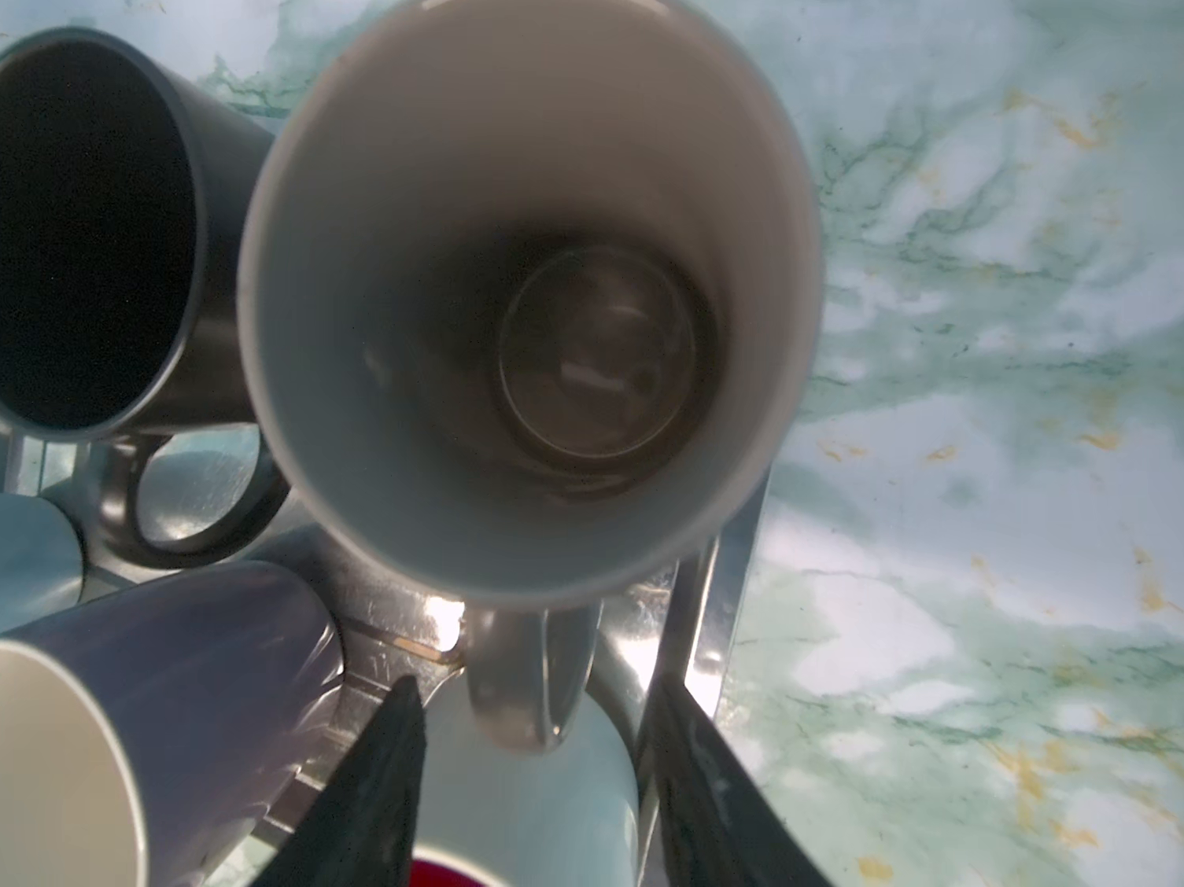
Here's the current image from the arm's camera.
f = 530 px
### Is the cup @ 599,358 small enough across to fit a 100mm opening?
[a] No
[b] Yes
b

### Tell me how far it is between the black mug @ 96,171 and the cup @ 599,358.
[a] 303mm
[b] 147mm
b

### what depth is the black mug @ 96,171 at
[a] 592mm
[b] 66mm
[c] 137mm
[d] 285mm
c

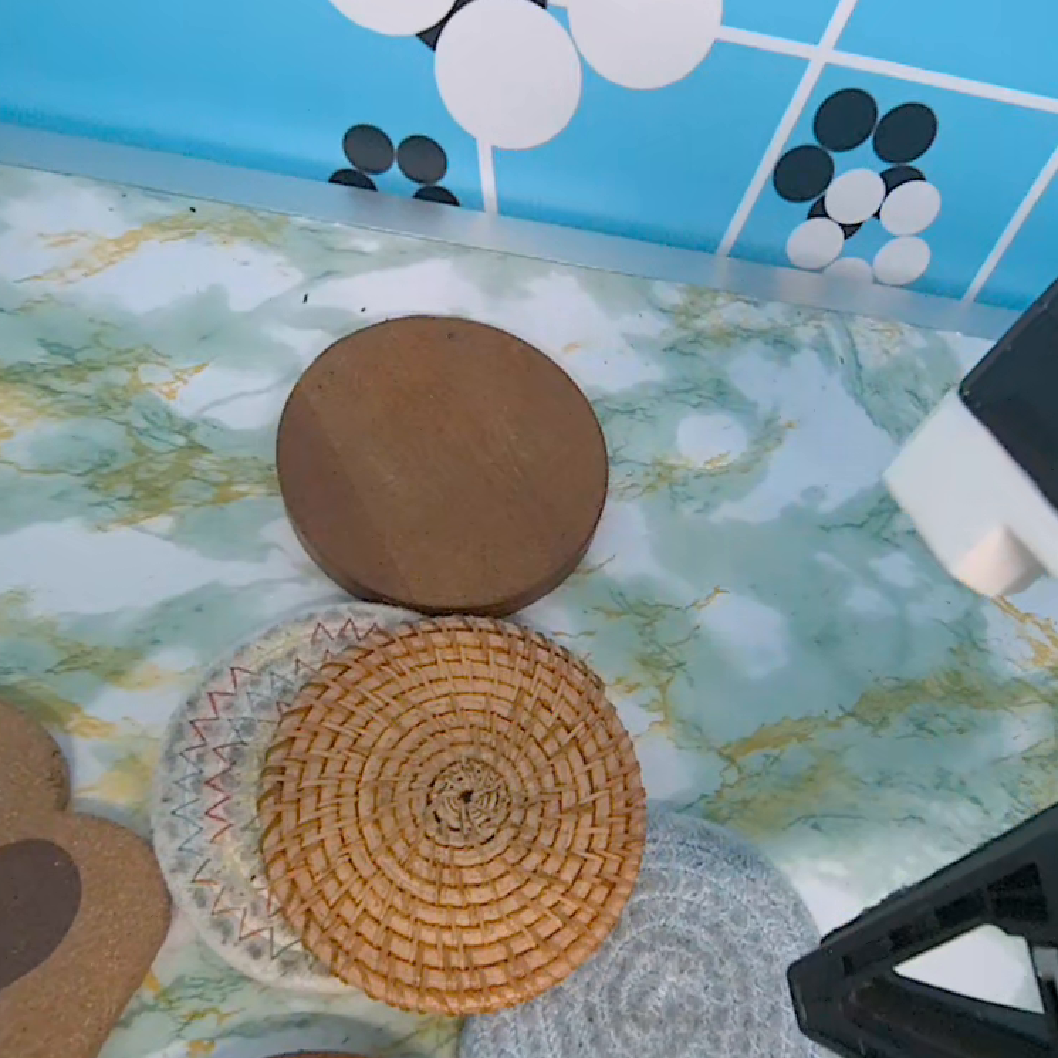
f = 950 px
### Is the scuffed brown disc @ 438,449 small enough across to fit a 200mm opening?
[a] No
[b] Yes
b

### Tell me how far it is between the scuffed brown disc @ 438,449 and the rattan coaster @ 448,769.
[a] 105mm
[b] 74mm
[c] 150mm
a

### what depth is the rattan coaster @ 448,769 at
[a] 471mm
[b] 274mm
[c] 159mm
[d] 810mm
b

